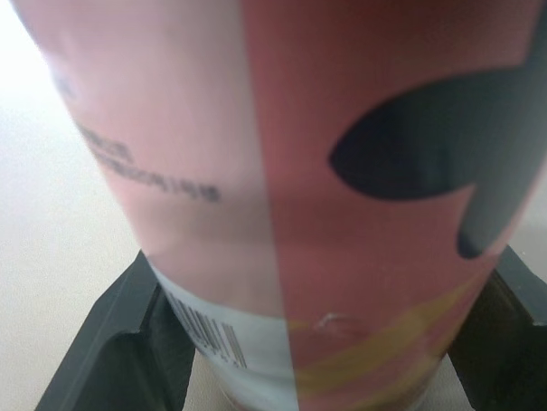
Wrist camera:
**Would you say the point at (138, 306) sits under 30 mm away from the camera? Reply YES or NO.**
NO

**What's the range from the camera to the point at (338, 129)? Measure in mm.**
roughly 39 mm

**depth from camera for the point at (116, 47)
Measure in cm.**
roughly 3.9 cm

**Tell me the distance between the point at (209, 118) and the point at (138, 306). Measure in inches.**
roughly 1.5 in

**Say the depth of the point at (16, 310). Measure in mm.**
roughly 102 mm

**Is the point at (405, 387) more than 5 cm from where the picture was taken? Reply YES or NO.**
YES

